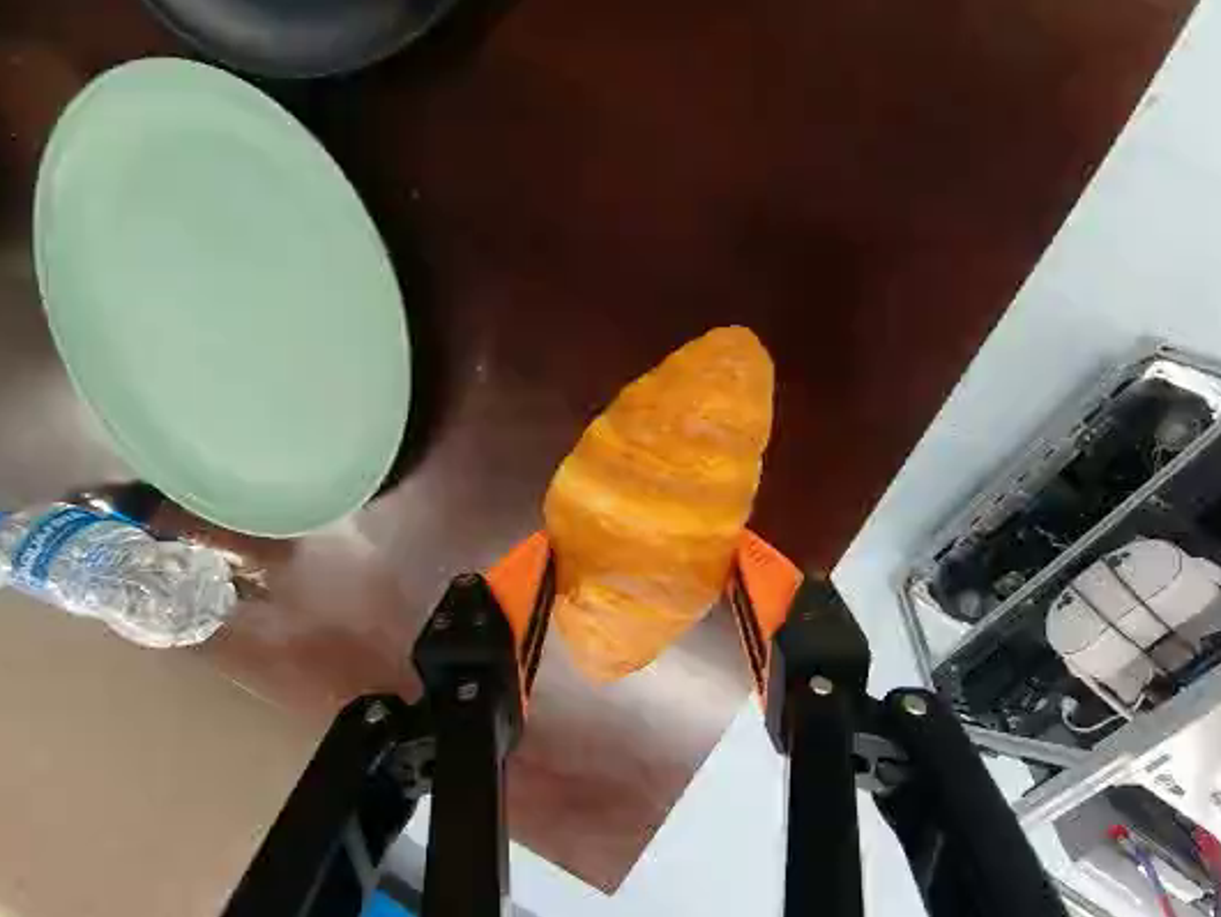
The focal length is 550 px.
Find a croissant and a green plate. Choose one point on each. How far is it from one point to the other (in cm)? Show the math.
Croissant: at (648, 505), depth ~ 16.2 cm
Green plate: at (217, 279), depth ~ 30.3 cm
Difference across the image ~ 26.1 cm
Depth difference = 30.3 - 16.2 = 14.1 cm
Total distance = sqrt(difference across the image**2 + depth difference**2) = sqrt(26.1**2 + 14.1**2) = 29.7 cm
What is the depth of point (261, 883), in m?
0.087
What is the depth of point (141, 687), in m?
0.638
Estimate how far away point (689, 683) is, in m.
0.318
